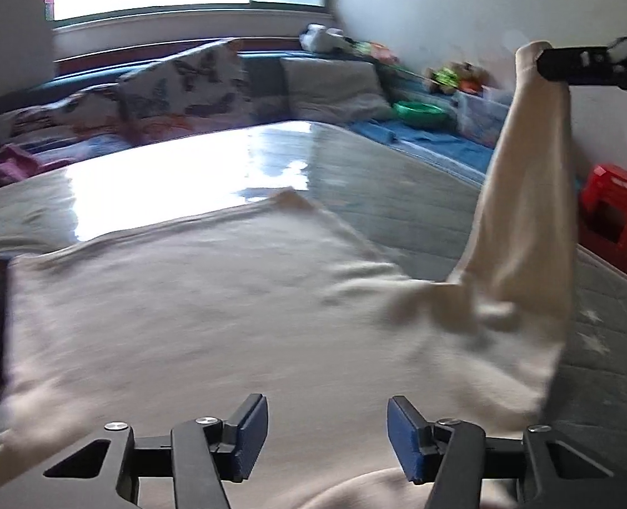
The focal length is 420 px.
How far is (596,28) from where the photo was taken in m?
1.442

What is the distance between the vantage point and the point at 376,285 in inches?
11.36

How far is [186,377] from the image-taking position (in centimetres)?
21.1

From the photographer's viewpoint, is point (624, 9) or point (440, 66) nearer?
point (624, 9)

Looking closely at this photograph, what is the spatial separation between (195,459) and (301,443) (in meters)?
0.105

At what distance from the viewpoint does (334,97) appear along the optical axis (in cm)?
217.0

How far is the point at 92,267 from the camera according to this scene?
11.74 inches

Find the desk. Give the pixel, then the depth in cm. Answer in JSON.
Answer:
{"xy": [381, 180], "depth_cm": 50.3}

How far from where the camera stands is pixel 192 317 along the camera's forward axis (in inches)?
10.04

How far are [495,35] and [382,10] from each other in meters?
0.922

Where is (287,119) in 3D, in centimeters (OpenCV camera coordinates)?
(-14.4, -73.9, 216.5)

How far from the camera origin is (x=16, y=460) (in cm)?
13.8

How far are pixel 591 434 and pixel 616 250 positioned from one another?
168.4 centimetres

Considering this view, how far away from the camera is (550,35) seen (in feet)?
5.462

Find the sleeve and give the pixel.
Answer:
(525, 223)

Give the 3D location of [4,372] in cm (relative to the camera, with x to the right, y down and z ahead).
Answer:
(-20.5, 6.9, 20.8)

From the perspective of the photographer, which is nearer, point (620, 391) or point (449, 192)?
point (620, 391)

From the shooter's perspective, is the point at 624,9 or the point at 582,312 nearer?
the point at 582,312

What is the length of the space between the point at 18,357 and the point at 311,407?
18.9 centimetres
